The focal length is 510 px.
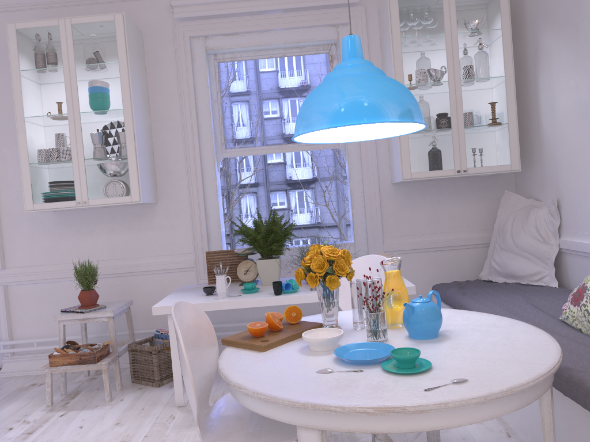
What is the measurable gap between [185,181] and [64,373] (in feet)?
5.19

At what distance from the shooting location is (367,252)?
3957 millimetres

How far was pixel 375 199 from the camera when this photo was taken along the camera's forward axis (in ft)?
12.8

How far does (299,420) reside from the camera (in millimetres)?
1348

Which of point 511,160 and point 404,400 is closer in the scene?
point 404,400

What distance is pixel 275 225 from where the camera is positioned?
3277 millimetres

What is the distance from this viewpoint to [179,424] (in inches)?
109

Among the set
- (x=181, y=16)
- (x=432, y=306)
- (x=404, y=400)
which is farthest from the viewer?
(x=181, y=16)

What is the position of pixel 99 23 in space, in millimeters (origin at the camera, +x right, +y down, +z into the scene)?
(-1337, -1349, 3492)

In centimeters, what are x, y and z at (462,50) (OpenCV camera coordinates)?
(114, -116, 347)

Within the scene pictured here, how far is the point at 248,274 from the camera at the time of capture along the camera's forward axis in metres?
3.47

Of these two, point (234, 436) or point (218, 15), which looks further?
point (218, 15)

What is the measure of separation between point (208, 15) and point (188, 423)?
9.44ft

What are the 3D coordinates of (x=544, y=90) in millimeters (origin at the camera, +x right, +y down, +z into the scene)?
(1629, -855, 3333)

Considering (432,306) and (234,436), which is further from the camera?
(432,306)

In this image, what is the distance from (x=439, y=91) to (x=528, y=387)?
8.41 feet

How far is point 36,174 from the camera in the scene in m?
3.53

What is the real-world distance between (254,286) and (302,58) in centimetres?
193

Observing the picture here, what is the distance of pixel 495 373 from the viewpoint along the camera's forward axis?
140cm

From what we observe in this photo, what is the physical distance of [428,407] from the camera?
1235mm

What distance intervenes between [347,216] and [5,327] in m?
4.54

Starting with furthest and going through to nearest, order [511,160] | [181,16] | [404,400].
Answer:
[181,16], [511,160], [404,400]

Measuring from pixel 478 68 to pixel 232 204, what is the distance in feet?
8.91
